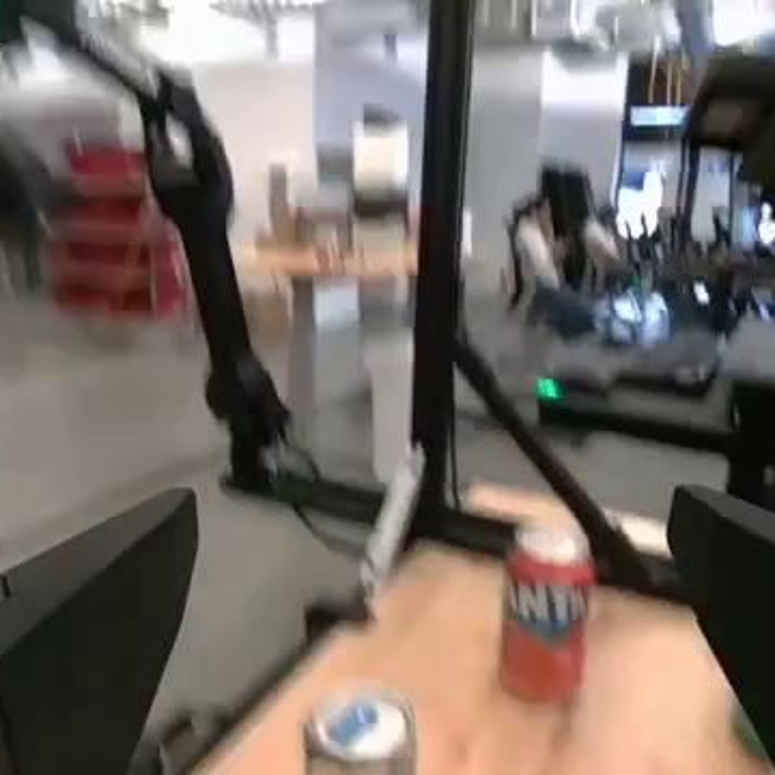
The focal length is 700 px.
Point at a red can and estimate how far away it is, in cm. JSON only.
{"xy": [550, 573], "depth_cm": 49.6}
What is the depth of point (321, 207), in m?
2.861
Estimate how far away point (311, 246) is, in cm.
283.2
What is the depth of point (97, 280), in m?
4.463
